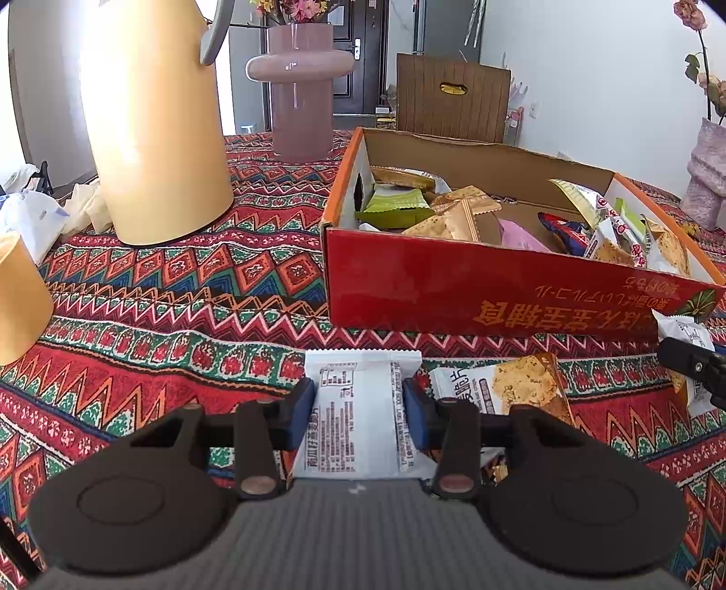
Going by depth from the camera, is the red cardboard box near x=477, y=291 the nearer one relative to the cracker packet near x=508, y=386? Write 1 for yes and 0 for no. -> 0
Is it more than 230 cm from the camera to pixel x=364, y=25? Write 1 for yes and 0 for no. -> 1
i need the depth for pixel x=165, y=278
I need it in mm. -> It's roughly 238 mm from the lens.
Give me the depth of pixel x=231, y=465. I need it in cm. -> Approximately 13.7 cm.
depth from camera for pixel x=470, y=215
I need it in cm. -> About 19.2 cm from the camera.
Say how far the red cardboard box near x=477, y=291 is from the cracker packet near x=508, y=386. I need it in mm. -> Best guess: 54 mm.
